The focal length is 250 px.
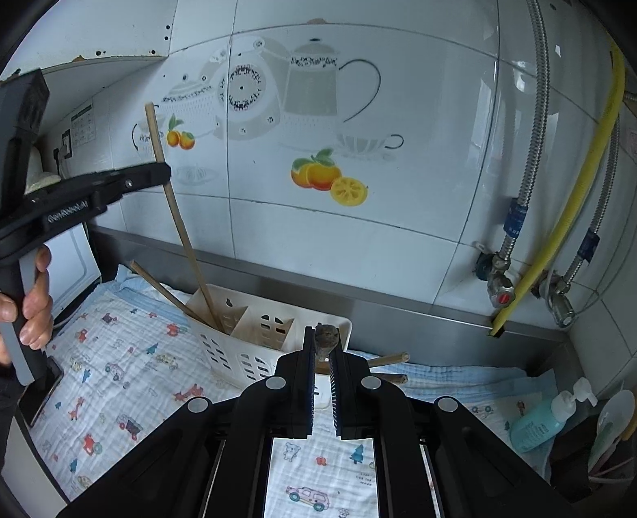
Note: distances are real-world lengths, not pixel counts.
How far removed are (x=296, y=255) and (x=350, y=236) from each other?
0.296 feet

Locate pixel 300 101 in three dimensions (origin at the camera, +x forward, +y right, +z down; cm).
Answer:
(25.9, -2.2, -19.0)

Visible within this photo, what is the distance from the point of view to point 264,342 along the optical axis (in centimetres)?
33.9

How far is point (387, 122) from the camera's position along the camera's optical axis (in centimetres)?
24.7

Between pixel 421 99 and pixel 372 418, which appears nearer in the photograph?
pixel 372 418

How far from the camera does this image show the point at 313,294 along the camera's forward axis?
375 millimetres

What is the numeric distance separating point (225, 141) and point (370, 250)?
256 mm

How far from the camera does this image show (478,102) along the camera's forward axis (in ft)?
0.651

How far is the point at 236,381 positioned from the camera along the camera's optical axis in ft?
1.066

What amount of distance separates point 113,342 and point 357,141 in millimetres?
541

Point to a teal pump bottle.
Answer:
(542,419)

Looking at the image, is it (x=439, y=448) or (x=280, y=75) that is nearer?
(x=439, y=448)

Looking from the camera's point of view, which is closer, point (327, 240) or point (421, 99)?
point (421, 99)

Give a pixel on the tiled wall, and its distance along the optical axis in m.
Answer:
(400, 239), 0.318 m

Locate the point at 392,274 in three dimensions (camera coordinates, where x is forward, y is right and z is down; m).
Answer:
(0.348, 0.106, 0.021)

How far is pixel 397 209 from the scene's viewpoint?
0.299 metres

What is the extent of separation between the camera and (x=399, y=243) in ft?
1.053

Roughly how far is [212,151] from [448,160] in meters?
0.317

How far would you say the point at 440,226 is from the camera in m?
0.292

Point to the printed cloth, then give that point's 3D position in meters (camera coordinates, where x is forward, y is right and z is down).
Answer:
(115,361), at (0.313, -0.369, 0.180)

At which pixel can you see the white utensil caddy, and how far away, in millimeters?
(254, 337), 317 millimeters
